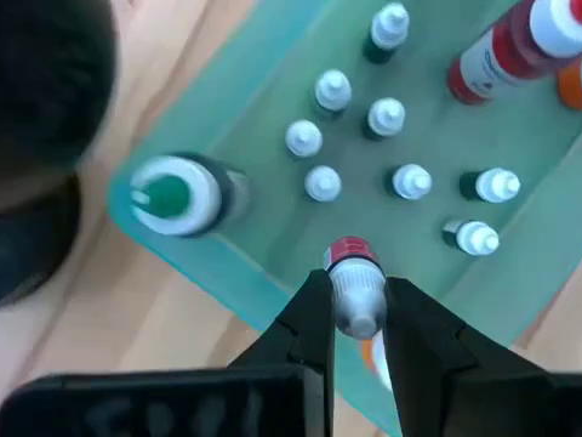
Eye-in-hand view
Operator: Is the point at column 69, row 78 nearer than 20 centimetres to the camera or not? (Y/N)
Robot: Y.
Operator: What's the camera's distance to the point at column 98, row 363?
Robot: 24.8 centimetres.
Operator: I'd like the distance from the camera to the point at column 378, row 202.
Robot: 23.5 centimetres.
